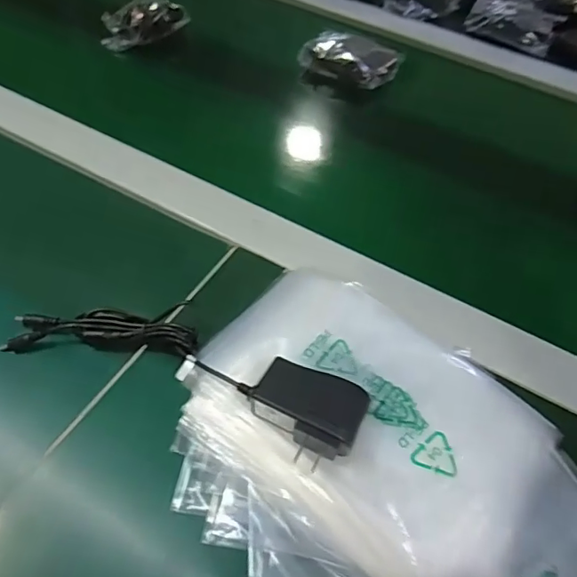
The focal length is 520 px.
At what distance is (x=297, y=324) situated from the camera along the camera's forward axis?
40.9 centimetres

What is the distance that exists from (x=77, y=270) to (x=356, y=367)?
416mm

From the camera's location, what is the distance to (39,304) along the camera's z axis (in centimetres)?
63.0

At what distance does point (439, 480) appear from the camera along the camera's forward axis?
34.4 centimetres

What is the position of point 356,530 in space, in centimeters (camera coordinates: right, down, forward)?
(4.3, 14.7, 32.7)

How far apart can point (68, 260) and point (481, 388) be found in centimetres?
50.0

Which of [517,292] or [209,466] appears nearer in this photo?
[209,466]

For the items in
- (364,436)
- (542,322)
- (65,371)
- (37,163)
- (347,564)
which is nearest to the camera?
(347,564)

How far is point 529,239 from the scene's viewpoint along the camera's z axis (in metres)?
0.544

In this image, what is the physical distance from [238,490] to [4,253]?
0.400 m

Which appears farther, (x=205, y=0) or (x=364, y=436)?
(x=205, y=0)

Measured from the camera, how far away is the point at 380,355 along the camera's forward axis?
1.301 feet

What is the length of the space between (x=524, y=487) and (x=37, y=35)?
3.669 ft

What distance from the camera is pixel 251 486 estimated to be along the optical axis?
0.355m

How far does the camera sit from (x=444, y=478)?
13.57 inches

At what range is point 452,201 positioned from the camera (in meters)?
0.604

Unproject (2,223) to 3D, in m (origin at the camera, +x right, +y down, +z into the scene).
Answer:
(-0.307, -0.071, 0.579)

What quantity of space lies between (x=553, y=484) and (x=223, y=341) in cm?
25.3

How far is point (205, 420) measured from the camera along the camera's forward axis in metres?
0.380

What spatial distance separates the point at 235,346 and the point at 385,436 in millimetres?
128

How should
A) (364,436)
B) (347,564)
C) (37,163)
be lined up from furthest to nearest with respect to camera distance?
1. (37,163)
2. (364,436)
3. (347,564)

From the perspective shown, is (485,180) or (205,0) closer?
(485,180)

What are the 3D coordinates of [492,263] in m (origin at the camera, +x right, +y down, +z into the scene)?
(0.230, -0.028, 0.574)
